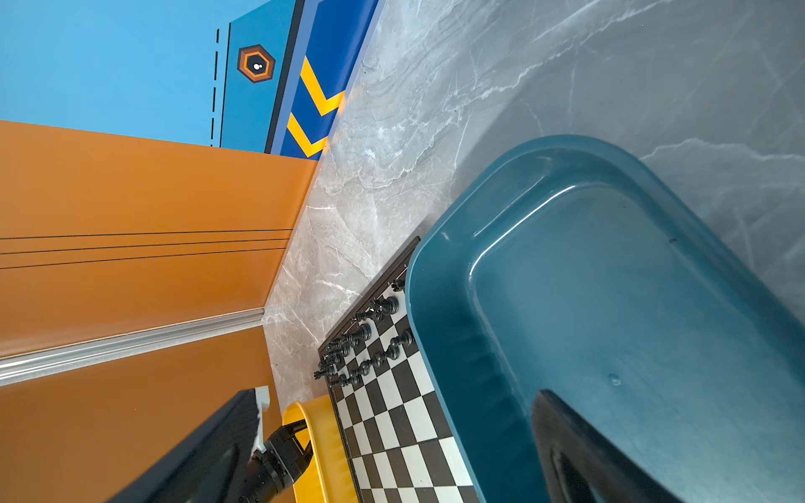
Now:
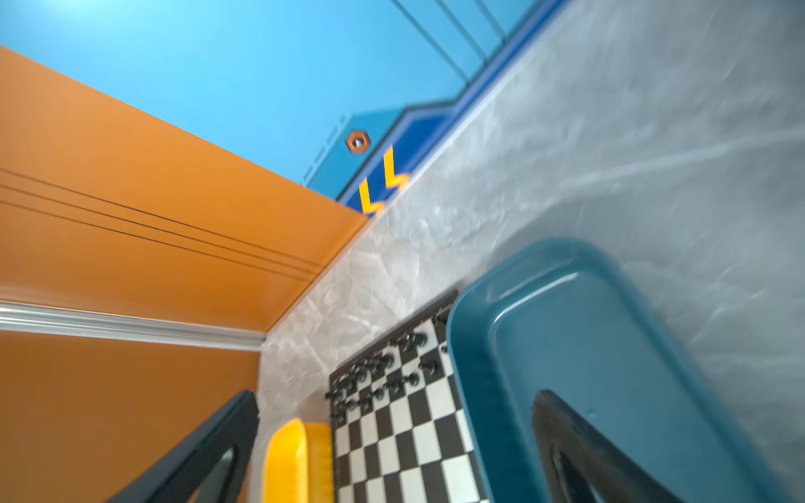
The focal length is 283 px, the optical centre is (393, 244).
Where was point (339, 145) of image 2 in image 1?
[232, 77]
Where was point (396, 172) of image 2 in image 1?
[327, 93]
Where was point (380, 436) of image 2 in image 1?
[375, 411]
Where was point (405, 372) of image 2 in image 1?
[384, 343]
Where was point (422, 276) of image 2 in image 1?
[382, 223]
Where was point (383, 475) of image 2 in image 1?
[386, 450]
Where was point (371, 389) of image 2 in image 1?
[357, 362]
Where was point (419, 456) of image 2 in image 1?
[416, 433]
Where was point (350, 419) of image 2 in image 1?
[345, 393]
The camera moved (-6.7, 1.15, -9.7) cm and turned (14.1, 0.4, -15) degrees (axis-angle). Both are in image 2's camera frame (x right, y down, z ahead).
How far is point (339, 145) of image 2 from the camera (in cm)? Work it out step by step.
Match in image 1: (232, 77)
Lens distortion: small, but non-square pixels can throw off triangulation
Depth by eye ≈ 51.1 cm
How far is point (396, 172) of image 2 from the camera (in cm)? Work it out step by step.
Match in image 1: (327, 93)
Lens distortion: small, but non-square pixels can throw off triangulation
Depth by eye ≈ 57.8 cm
